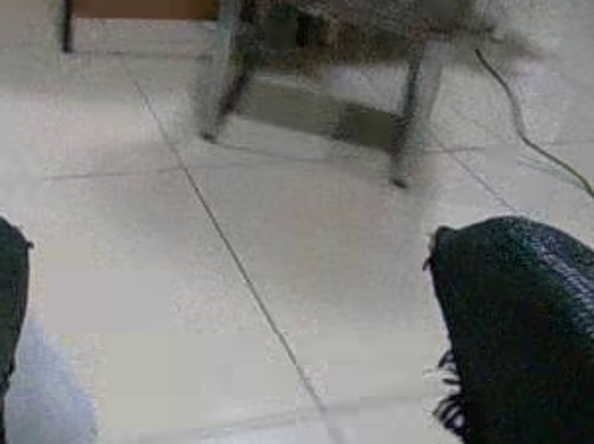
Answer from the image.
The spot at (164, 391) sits 38 inches from the camera.
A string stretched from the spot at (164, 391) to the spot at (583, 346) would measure 37 inches.
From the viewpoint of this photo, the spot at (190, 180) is 53 inches away.
